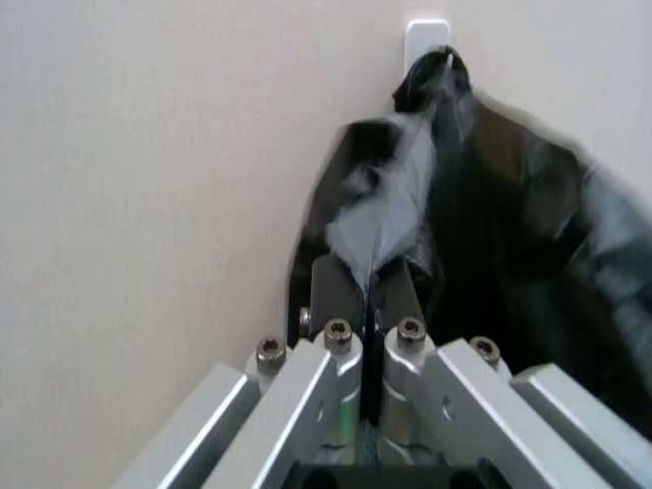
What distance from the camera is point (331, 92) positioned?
0.318 m

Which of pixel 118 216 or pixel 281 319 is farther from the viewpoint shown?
pixel 281 319

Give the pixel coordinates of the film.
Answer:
(382, 220)

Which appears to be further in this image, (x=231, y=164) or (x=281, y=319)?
(x=281, y=319)

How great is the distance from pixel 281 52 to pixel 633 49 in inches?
17.44

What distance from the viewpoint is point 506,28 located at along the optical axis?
356 mm

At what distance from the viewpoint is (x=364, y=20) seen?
31.1cm

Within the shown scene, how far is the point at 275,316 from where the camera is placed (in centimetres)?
35.7

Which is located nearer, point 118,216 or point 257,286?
point 118,216

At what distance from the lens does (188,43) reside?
10.74 inches

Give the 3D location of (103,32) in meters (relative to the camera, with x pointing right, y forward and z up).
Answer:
(-0.173, 0.254, 0.125)

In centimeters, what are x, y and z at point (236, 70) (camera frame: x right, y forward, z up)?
(-7.8, 28.9, 11.6)

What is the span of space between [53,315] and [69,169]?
101 millimetres

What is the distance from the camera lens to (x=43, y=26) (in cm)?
24.2

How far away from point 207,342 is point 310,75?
0.225 meters

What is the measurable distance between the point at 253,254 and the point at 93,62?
17.6cm

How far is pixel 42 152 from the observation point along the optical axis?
26.0cm

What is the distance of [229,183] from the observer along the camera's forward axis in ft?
1.019
